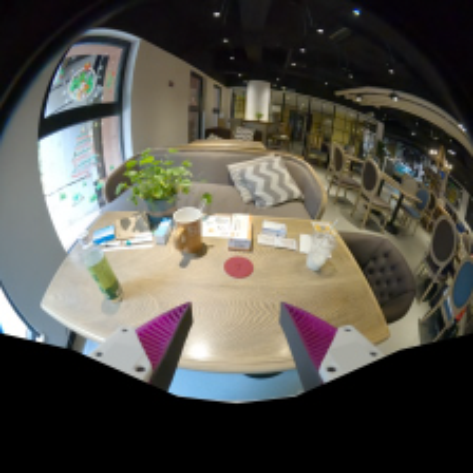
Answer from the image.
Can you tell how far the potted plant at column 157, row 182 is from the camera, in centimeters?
roughly 60.1 centimeters
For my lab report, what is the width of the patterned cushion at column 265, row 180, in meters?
roughly 0.449 meters
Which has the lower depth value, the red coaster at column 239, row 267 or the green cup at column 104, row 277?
the green cup
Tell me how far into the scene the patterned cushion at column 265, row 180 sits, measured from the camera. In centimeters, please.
roughly 137.4 centimeters
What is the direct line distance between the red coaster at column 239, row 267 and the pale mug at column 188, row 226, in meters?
roughly 0.196 meters
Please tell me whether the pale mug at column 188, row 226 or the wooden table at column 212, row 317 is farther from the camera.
the pale mug
